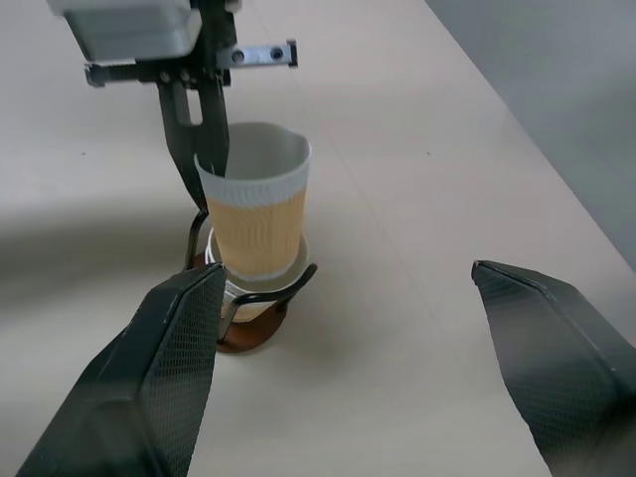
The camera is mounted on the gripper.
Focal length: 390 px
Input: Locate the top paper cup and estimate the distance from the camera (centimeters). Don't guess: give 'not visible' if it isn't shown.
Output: (260,204), 22 cm
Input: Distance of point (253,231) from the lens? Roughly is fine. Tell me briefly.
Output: Roughly 24 cm.
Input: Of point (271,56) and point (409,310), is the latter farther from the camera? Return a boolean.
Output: true
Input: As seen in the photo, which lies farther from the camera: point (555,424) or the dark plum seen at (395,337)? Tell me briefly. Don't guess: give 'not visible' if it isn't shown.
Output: not visible
